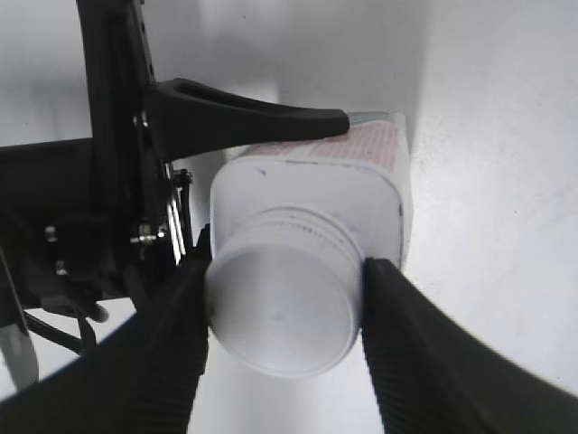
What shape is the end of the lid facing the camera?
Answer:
Round
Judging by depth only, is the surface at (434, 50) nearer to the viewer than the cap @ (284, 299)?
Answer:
No.
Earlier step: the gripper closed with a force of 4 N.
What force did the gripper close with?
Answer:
The gripper closed with a force of 4 N.
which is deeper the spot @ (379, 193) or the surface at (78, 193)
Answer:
surface at (78, 193)
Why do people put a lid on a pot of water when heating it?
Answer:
A lid traps heat and steam, so the water boils faster.
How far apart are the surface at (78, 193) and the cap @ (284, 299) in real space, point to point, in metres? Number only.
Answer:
0.083
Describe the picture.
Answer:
A black robotic gripper is next to a white bottle with a round lid, against a plain pale surface.
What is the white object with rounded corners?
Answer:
A capped plastic bottle
